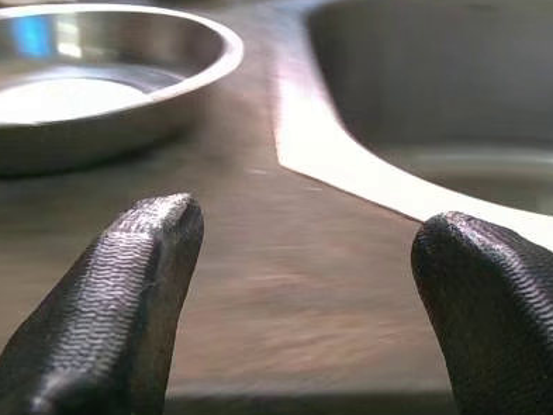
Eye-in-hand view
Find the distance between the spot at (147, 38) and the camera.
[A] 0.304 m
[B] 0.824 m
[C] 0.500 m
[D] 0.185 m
A
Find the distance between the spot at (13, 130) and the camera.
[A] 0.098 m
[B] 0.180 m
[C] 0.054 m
B
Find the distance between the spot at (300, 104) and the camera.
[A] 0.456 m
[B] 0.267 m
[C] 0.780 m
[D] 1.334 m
B
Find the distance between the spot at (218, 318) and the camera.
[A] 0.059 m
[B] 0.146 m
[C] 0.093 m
B
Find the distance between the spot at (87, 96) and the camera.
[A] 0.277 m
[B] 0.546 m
A
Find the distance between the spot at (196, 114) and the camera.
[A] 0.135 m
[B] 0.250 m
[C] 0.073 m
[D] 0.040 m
B
